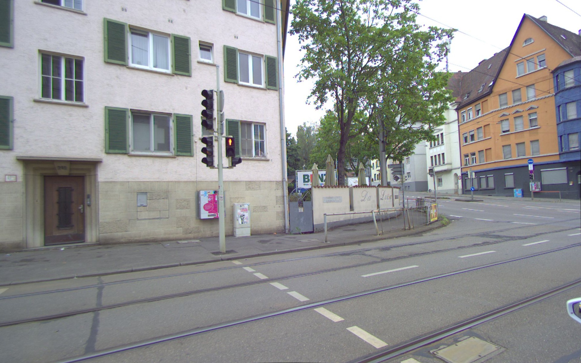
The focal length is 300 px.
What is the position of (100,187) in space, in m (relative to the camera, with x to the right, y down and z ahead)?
(-6.28, 0.12, 9.73)

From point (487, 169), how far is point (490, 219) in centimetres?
3213

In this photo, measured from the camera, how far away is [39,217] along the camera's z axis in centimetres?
917

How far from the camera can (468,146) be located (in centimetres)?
4580

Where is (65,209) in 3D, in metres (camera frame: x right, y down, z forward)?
(-8.34, 0.91, 10.94)

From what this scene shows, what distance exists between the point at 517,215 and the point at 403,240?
1091 centimetres

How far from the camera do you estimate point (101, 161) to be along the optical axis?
9.77 m

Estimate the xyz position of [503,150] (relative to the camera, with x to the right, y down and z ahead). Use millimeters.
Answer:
(27836, -4244, 39325)

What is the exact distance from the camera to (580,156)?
106 feet

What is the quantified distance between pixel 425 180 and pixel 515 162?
24946 mm

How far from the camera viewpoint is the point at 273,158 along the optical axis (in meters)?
12.9

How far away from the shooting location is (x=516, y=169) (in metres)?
38.2

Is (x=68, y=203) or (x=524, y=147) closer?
(x=68, y=203)

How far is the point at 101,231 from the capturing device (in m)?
9.69

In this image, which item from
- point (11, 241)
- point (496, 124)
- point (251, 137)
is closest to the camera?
point (11, 241)

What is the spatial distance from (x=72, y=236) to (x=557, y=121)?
148 feet

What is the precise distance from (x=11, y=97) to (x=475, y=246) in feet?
46.0

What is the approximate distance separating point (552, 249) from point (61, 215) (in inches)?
601

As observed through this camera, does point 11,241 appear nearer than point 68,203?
Yes

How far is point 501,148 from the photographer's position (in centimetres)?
3988

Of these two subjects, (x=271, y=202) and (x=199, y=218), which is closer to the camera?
(x=199, y=218)

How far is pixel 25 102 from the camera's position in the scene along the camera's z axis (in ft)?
29.3

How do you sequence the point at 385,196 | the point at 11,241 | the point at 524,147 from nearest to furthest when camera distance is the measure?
the point at 11,241
the point at 385,196
the point at 524,147
